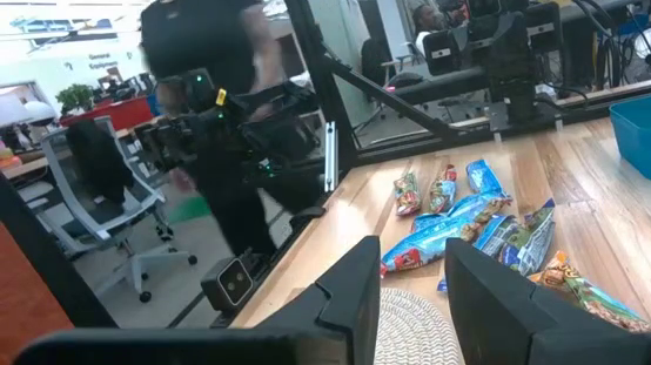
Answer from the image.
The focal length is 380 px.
- How far does the arm still need to advance before the fingertips are even with the white woven disc? Reply in plain English.
- 13.4 centimetres forward.
- What lateral offset do the fingertips have to make up to be aligned with the white woven disc? Reply in plain English.
- Just about 1.9 centimetres right.
